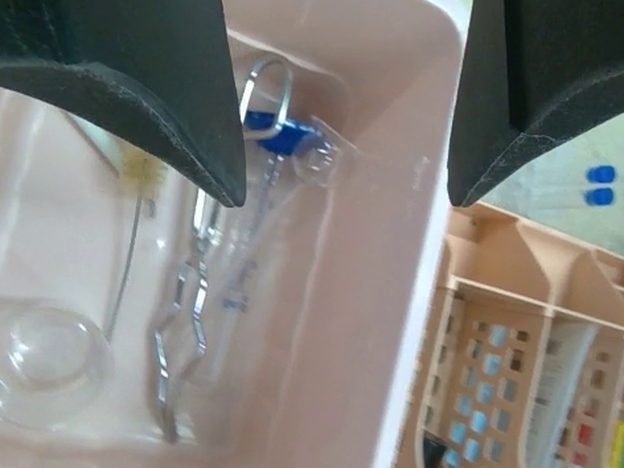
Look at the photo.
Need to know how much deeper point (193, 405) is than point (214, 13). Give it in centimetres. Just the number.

24.1

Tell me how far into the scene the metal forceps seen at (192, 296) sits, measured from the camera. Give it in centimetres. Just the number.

35.7

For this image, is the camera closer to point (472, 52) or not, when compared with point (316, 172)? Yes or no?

Yes.

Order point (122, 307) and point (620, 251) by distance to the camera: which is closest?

point (122, 307)

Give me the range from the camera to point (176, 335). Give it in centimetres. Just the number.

35.3

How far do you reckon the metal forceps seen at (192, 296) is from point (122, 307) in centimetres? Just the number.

4.1

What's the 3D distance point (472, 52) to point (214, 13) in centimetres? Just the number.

5.3

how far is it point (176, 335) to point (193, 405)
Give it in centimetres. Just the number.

4.5

